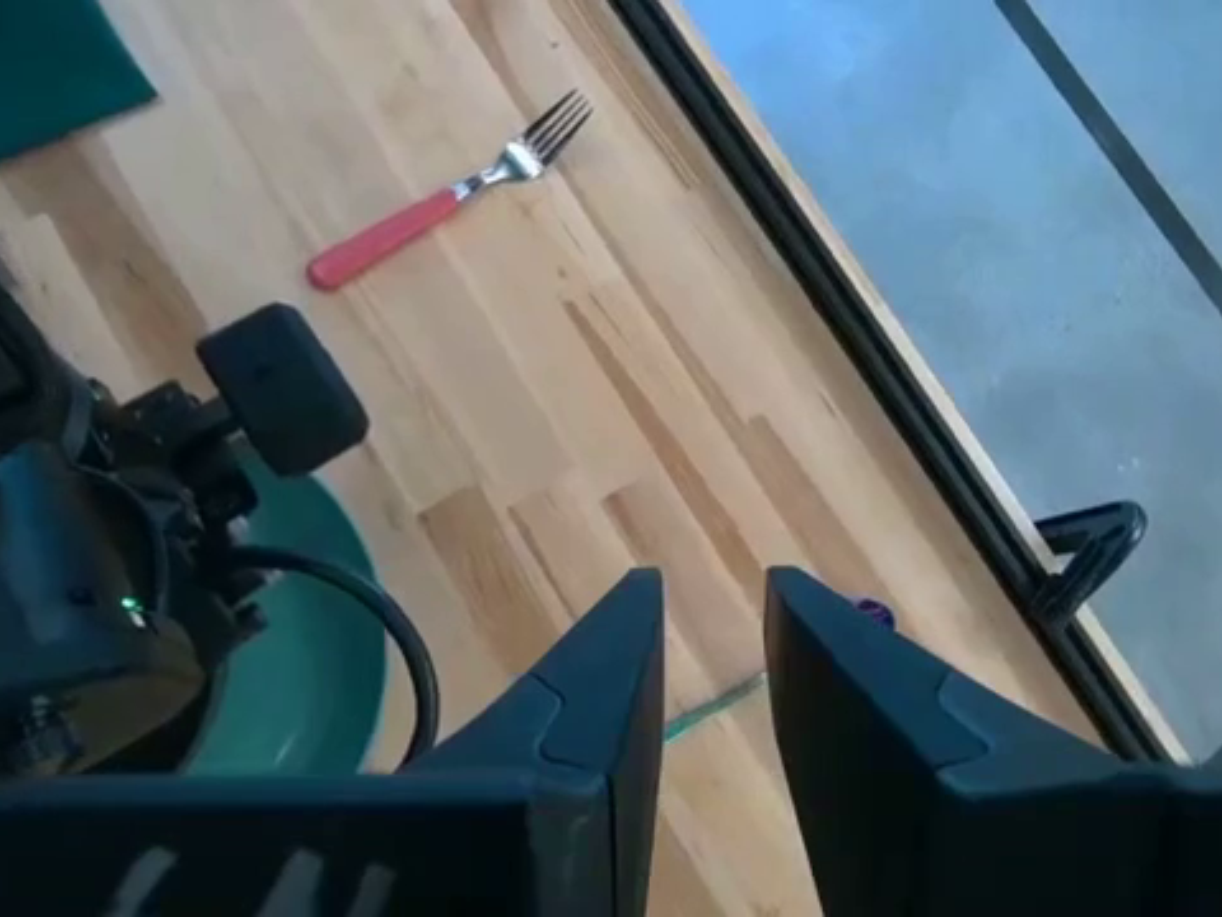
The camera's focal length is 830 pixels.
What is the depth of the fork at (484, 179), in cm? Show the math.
Physical size ≈ 21.1 cm
Edge pixels: (318, 287), (592, 110)
Size in the image = √((592 - 318)² + (287 - 110)²) = 326 px
Depth = focal length × physical size / size in the image = 830 × 21.1 / 326 = 53.7 cm
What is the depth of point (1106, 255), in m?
1.742
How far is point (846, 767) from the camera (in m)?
0.076
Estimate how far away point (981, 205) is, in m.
1.721
